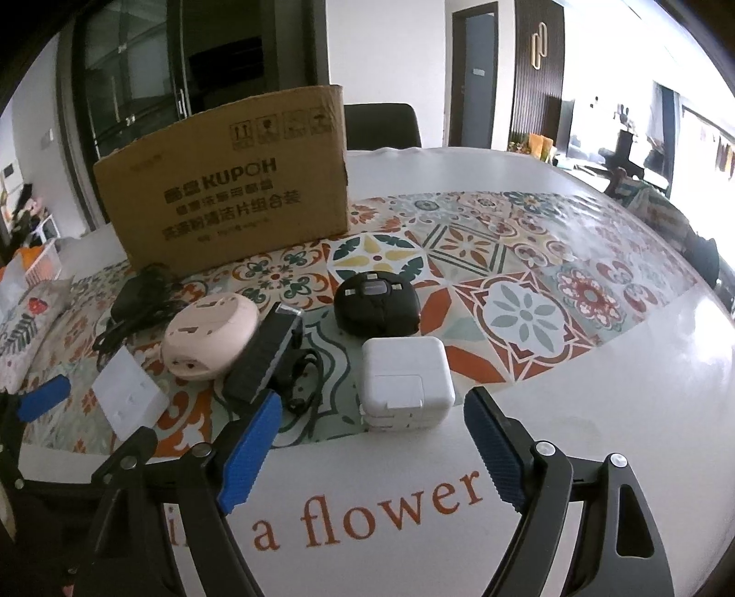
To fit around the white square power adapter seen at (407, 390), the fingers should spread 4 centimeters.
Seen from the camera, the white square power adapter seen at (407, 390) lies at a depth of 13 centimeters.
